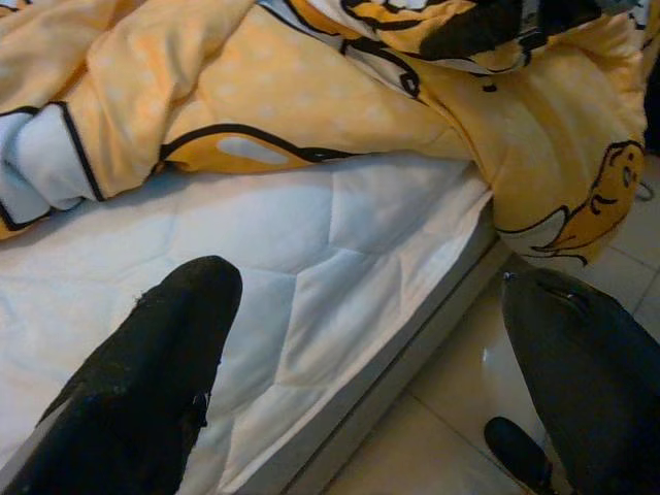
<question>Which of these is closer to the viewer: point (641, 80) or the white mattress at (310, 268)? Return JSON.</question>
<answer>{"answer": "white mattress at (310, 268)"}</answer>
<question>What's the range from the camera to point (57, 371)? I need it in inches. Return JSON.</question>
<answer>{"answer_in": 10.4}</answer>
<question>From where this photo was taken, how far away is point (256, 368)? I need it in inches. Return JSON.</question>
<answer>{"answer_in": 12.3}</answer>
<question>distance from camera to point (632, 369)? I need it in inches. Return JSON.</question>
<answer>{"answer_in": 2.5}</answer>
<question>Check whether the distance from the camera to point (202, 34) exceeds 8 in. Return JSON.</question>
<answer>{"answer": true}</answer>
